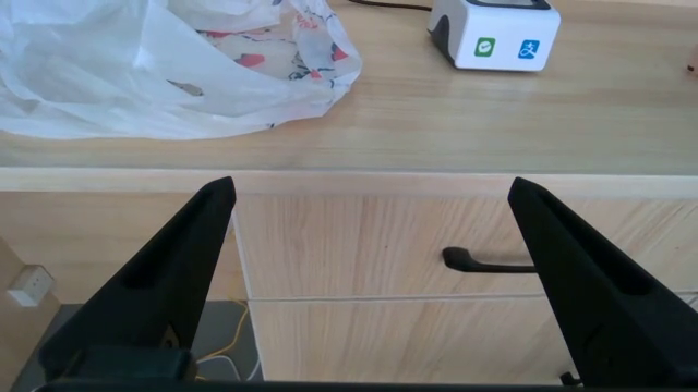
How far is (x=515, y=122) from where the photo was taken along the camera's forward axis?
10.83 inches

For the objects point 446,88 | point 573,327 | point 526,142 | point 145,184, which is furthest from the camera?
point 446,88

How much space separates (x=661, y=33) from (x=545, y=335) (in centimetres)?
44.0

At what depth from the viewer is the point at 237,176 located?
0.700 ft

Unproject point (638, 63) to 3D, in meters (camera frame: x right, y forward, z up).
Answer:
(0.333, 0.386, 0.159)

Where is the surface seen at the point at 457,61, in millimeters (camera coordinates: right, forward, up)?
(110, 335, 138)

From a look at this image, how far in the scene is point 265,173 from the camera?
0.213 meters

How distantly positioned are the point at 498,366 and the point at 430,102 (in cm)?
36.1

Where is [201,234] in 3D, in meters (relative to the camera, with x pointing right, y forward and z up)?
(-0.039, 0.099, -0.008)

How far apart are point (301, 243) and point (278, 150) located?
7.5cm

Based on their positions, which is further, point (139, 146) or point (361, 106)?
point (361, 106)

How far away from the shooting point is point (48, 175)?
20.5 cm

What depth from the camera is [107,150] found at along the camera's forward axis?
21.5cm

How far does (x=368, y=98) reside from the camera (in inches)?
11.28

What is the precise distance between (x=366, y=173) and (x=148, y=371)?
173 millimetres

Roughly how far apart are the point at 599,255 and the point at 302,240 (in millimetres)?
199

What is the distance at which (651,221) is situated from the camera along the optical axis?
0.275 metres

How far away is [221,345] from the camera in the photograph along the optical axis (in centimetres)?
102.4

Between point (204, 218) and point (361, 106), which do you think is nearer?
point (204, 218)

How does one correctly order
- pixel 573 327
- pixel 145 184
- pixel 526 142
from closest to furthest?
pixel 573 327, pixel 145 184, pixel 526 142

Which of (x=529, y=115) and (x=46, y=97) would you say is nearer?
(x=46, y=97)

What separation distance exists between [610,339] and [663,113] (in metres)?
0.343

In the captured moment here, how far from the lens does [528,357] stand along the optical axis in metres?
0.443
